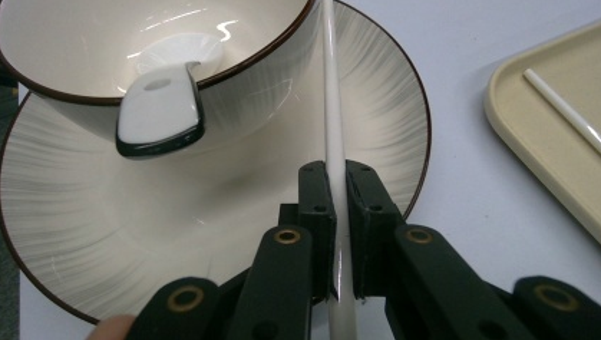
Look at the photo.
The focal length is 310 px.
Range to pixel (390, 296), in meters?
0.076
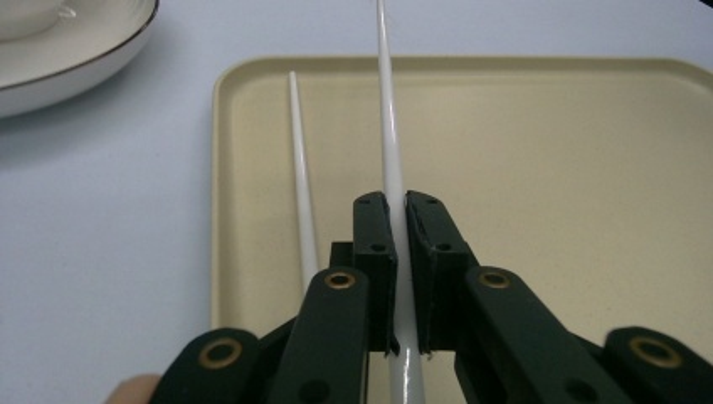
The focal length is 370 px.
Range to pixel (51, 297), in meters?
0.127
